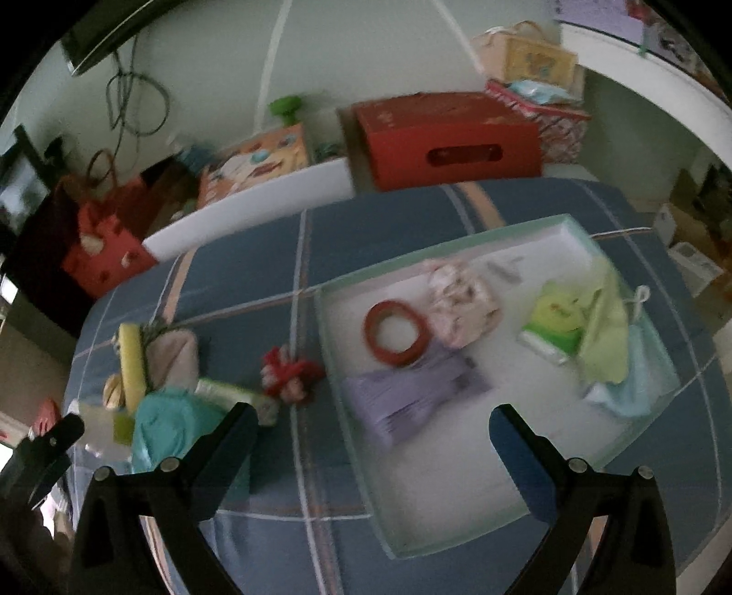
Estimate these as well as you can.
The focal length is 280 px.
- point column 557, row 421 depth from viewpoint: 18.4 cm
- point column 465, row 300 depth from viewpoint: 21.9 cm
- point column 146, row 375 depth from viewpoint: 20.8 cm
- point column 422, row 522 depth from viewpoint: 16.9 cm
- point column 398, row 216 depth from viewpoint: 33.3 cm
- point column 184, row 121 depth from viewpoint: 44.1 cm
